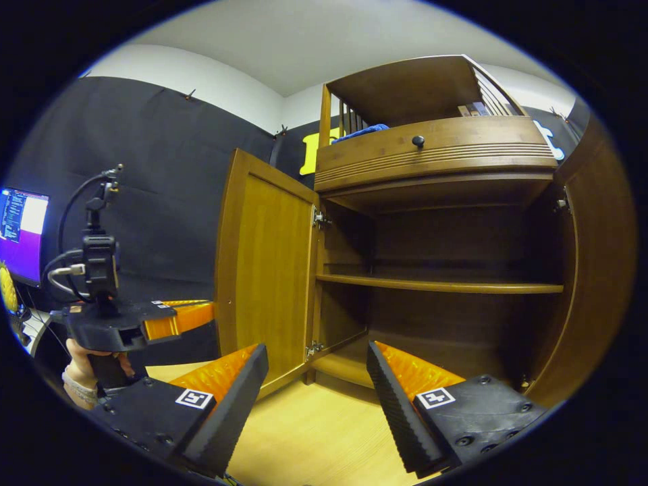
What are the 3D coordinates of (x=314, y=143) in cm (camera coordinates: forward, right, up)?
(112.1, -4.8, 64.8)

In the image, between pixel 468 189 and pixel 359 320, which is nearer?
pixel 468 189

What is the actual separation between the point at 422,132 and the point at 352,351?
2.223ft

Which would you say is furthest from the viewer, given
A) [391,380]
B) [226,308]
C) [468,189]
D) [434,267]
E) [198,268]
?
[198,268]

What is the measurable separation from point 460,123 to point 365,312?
2.362 ft

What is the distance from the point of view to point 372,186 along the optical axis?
44.7 centimetres

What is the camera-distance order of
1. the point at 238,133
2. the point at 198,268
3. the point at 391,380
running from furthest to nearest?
the point at 238,133 → the point at 198,268 → the point at 391,380

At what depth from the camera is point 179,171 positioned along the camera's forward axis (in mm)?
797

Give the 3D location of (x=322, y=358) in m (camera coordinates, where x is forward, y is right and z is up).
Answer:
(0.521, 0.000, -0.360)

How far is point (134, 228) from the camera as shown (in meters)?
0.629

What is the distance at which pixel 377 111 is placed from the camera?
0.781 metres

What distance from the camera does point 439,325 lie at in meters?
0.608

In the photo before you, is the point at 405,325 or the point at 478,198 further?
the point at 405,325

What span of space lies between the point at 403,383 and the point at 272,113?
2.459 m

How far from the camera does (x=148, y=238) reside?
2.237 ft

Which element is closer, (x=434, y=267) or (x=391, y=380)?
(x=391, y=380)

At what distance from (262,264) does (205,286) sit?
721 mm

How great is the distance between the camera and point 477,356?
0.432 metres

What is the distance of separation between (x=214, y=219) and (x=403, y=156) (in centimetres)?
91.1

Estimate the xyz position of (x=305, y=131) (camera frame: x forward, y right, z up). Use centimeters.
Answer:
(120.0, -11.1, 79.8)

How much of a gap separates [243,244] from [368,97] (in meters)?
0.841

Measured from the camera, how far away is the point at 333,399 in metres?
0.432

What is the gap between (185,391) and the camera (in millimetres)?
58
